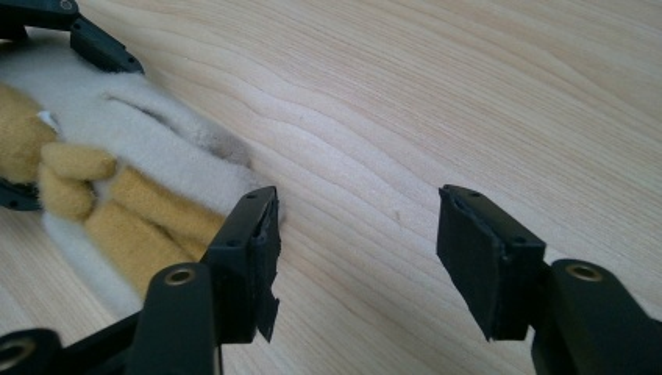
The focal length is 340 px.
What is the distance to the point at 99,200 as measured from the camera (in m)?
0.155

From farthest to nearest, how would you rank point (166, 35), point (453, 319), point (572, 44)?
point (166, 35)
point (572, 44)
point (453, 319)

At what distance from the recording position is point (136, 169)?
0.149 metres

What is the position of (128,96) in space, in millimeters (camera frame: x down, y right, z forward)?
(-45, -97, 162)

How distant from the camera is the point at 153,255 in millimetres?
148

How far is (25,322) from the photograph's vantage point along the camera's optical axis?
0.508 feet

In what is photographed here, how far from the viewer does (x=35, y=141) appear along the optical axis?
0.150 meters

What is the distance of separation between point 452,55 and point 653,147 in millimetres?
113

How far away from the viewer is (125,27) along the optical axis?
235 millimetres

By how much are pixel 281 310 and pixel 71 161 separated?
11.2cm

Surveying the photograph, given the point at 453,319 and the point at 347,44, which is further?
the point at 347,44

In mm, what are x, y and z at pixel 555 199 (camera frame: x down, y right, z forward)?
(5, 109, 163)

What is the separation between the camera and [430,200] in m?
0.166

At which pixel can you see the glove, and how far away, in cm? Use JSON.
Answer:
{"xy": [156, 180], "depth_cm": 14.9}

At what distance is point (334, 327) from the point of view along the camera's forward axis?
14.5 cm

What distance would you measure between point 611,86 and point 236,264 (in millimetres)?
223

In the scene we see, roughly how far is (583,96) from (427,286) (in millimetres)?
140

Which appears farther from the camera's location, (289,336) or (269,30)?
(269,30)
